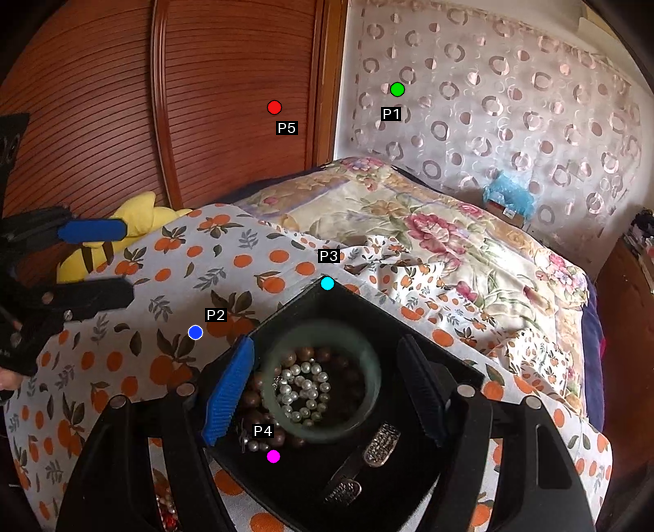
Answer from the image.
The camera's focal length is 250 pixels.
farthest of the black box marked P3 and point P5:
Point P5
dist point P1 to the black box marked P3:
1.964 meters
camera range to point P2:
0.195 meters
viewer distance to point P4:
0.122 meters
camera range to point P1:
1.443 meters
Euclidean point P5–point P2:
0.974 meters
